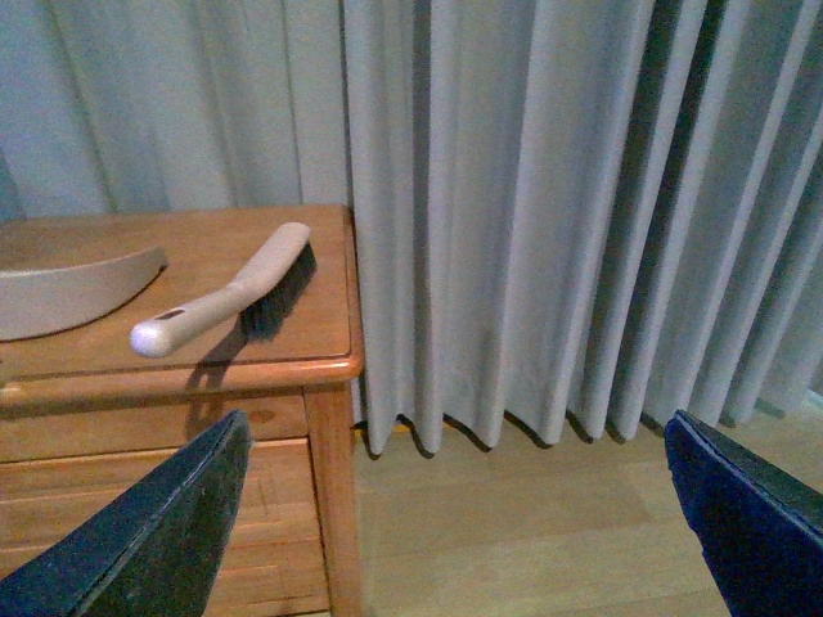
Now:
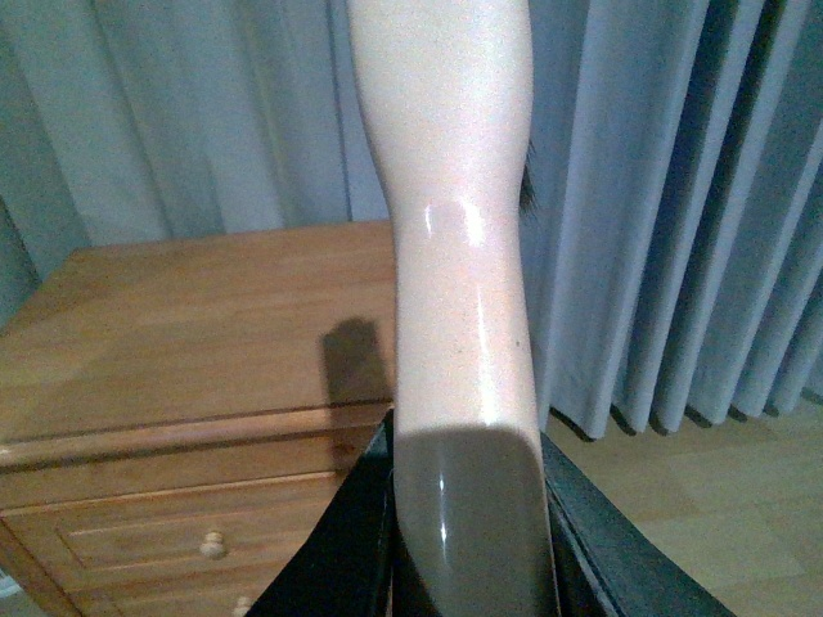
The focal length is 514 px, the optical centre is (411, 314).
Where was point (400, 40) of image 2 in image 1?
out of view
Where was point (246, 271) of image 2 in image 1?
[184, 244]
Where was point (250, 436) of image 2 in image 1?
[156, 393]
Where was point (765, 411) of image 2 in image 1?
[721, 422]
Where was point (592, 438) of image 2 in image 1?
[547, 445]
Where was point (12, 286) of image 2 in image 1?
out of view
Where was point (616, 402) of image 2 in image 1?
[572, 408]
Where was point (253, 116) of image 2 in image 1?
[201, 88]
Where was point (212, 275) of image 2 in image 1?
[148, 246]
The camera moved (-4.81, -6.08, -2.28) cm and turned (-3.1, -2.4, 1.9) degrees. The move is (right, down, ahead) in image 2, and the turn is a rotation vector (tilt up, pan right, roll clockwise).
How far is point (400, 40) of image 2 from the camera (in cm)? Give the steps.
Same point in image 1: out of view, so can't triangulate
Depth ≈ 9.6 cm
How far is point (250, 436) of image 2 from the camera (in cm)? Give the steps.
Same point in image 1: (156, 393)
Lens distortion: small
With the camera's turn undone = (156, 393) rotated by (3.1, 2.4, -1.9) degrees = (186, 371)
Disparity in y = 371 − 436 = -65 px
Pixels from centre = 371 − 314 = 57 px
Depth = (focal length × move down − pixels from centre × move ahead) / disparity = (514 × (-6.08) − 57 × (-2.28)) / (-65) = (-3125.12 − (-129.96)) / (-65) = -2995.16 / (-65) = 46.1 cm
